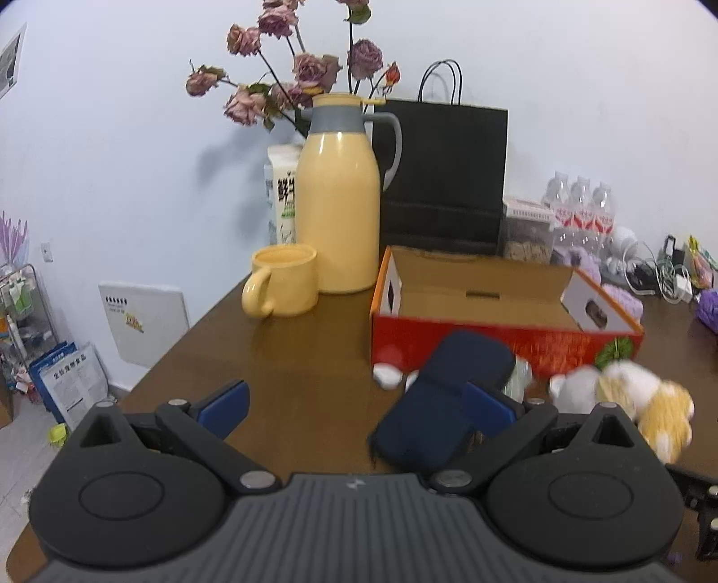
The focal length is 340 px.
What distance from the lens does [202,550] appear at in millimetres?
37

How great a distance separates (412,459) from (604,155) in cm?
79.4

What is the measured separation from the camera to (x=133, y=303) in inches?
37.60

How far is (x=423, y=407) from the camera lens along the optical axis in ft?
0.825

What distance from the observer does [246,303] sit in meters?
0.406

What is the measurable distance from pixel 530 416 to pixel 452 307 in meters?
0.419

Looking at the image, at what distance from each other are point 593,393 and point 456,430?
0.108 meters

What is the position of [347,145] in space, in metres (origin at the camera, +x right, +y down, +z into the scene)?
(-0.015, -0.227, 0.459)

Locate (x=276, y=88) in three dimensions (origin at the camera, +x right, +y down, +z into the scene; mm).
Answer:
(-154, -403, 536)

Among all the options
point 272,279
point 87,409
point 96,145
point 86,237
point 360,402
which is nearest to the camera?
point 360,402

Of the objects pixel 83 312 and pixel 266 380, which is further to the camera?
pixel 83 312

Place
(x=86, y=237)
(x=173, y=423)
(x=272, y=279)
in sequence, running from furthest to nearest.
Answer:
(x=86, y=237), (x=272, y=279), (x=173, y=423)

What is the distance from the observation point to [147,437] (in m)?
0.080

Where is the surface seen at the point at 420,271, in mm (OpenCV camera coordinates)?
(102, -45, 531)

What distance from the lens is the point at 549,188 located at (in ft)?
2.091

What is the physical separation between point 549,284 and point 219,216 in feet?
2.506

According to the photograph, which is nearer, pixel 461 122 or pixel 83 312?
pixel 461 122

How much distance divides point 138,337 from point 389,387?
3.501ft

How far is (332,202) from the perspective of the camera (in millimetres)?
476

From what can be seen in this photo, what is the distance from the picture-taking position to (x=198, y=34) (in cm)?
58.5

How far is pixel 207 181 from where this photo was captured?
0.758 metres

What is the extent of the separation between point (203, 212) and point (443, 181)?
1.976 feet

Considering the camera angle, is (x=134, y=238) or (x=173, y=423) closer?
(x=173, y=423)
